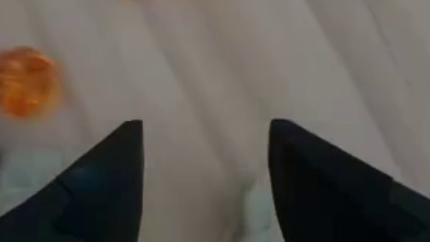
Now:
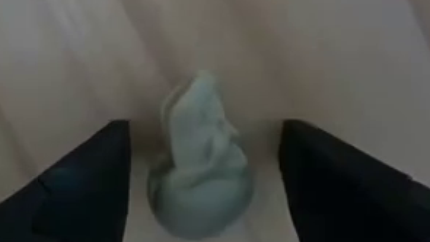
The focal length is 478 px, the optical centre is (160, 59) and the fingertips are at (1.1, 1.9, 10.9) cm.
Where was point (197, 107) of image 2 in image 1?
[259, 200]
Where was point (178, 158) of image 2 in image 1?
[250, 231]
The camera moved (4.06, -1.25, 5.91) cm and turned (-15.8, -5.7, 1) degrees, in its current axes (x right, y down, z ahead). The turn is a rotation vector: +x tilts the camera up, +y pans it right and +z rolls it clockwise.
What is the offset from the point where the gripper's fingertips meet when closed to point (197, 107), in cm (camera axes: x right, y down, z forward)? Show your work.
Match in image 1: (259, 200)
Lens distortion: small
Corrected for the turn = (259, 200) rotated by (15.8, 5.7, -1) degrees = (306, 64)
Disparity in x = 306 - 197 = 109 px
Pixels from centre = 306 - 160 = 146 px
Depth = (focal length * move right - pixels from centre * move ahead) / disparity = (478 * 4.06 - 146 * 5.91) / 109 = (1940.68 - 862.86) / 109 = 1077.82 / 109 = 9.9 cm
Right of the camera = (x - centre x) * depth / focal length = (197 - 160) * 9.9 / 478 = 0.8 cm
Down from the camera = (y - centre y) * depth / focal length = (107 - 59) * 9.9 / 478 = 1.0 cm
Offset = (right, down, depth) - fingertips = (0.8, 1.0, 9.9) - (1.1, 1.9, 10.9) = (-0.3, -0.9, -1.0) cm
Would closing now pinch that exact spot? maybe
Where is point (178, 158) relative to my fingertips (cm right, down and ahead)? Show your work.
Match in image 1: (250, 231)
Lens distortion: small
Corrected for the turn = (250, 231) rotated by (15.8, 5.7, -1) degrees = (296, 93)
Disparity in x = 296 - 178 = 118 px
Pixels from centre = 296 - 160 = 136 px
Depth = (focal length * move right - pixels from centre * move ahead) / disparity = (478 * 4.06 - 136 * 5.91) / 118 = (1940.68 - 803.76) / 118 = 1136.92 / 118 = 9.6 cm
Right of the camera = (x - centre x) * depth / focal length = (178 - 160) * 9.6 / 478 = 0.4 cm
Down from the camera = (y - centre y) * depth / focal length = (158 - 59) * 9.6 / 478 = 2.0 cm
Offset = (right, down, depth) - fingertips = (0.4, 2.0, 9.6) - (1.1, 1.9, 10.9) = (-0.7, 0.1, -1.3) cm
Would closing now pinch that exact spot? yes
